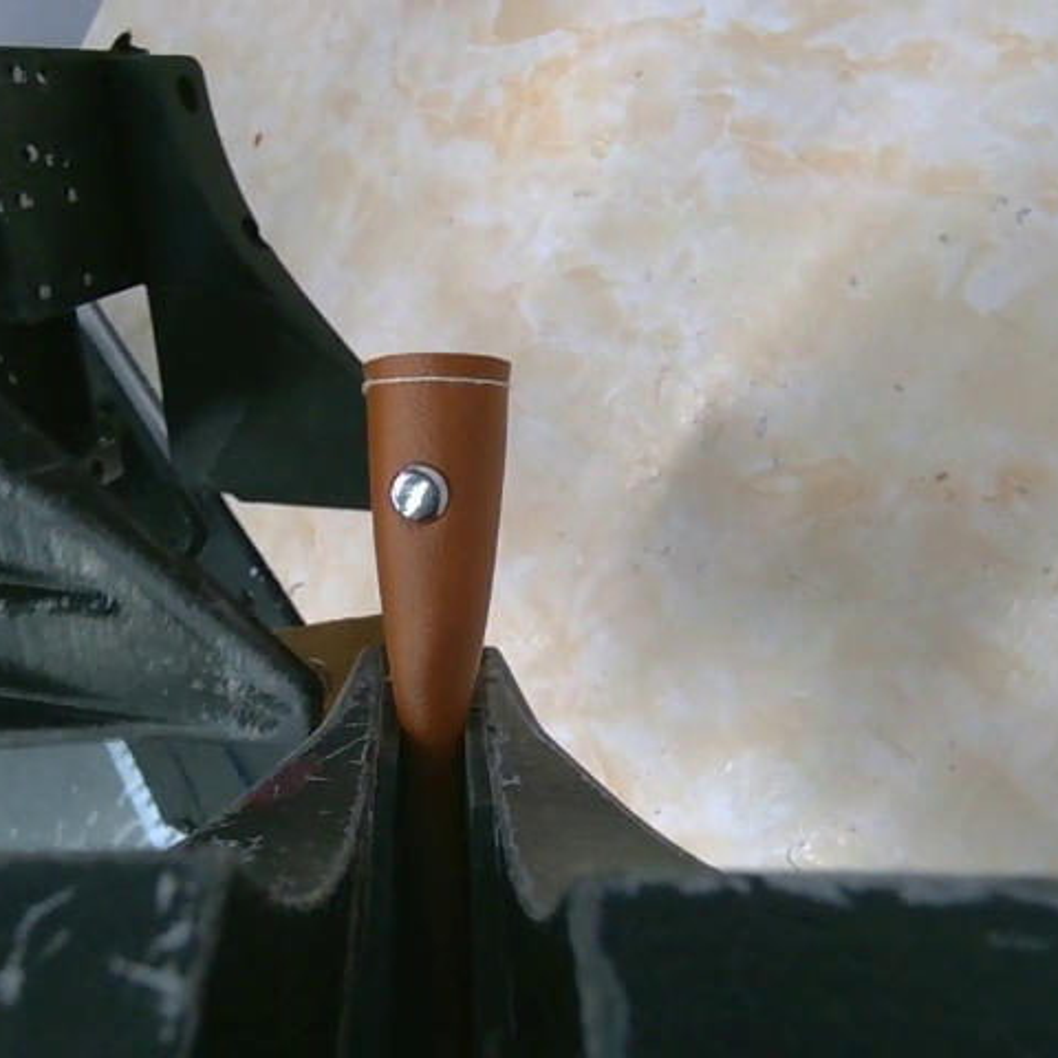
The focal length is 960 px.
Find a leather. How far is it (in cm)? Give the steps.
Location: (430, 391)
Edge pixels: (437, 355), (437, 752)
Size in pixels = 752 − 355 = 397 px
Physical size ≈ 4.5 cm
Distance = focal length × physical size ÷ size in pixels = 960 × 4.5 ÷ 397 = 10.9 cm
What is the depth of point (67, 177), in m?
0.19
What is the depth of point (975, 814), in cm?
24.2
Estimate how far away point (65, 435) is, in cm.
22.3
